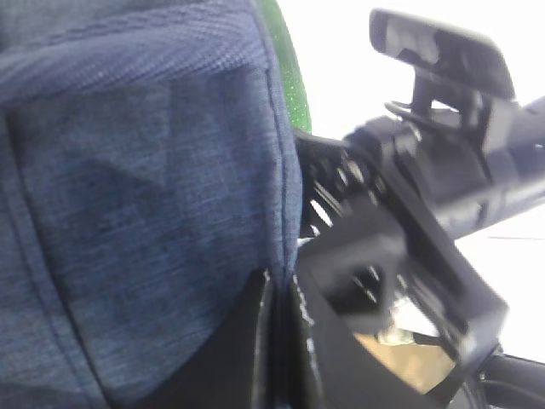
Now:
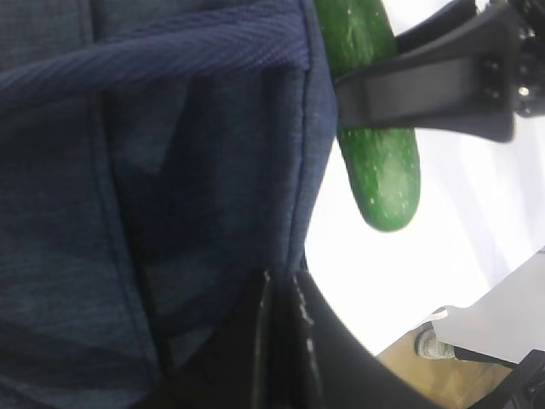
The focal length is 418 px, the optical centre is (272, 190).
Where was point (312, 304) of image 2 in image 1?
on the gripper
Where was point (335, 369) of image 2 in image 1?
on the gripper
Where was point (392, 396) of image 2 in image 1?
on the gripper
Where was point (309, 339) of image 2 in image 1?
on the gripper
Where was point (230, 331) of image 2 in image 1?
on the gripper
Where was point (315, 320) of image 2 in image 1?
on the gripper
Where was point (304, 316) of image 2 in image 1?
on the gripper
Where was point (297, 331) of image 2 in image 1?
on the gripper
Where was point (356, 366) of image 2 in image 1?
on the gripper
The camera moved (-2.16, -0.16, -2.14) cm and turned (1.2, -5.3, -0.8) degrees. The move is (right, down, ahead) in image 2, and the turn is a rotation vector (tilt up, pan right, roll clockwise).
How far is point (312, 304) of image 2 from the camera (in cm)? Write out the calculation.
Match in image 1: it moves with the camera, so can't triangulate
Estimated depth ≈ 10.4 cm
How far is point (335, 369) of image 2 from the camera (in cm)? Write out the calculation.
Match in image 1: it moves with the camera, so can't triangulate
Estimated depth ≈ 7.7 cm
